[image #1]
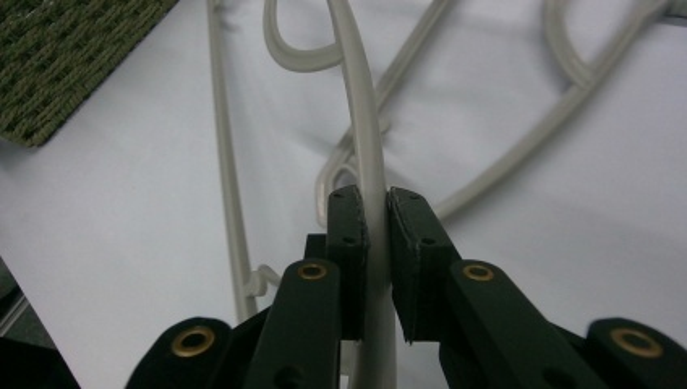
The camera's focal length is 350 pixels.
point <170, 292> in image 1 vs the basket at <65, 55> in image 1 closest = point <170, 292> in image 1
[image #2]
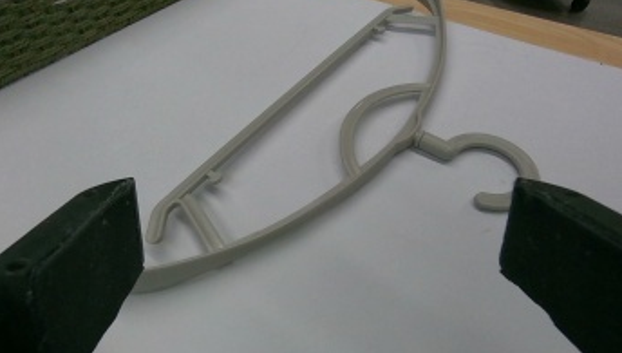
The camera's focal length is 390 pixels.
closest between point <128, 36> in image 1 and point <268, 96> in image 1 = point <268, 96> in image 1
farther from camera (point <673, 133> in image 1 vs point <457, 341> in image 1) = point <673, 133> in image 1
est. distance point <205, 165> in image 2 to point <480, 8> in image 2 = 36 cm
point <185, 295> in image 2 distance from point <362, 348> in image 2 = 10 cm
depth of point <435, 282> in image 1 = 7 cm
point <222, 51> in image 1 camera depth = 27 cm
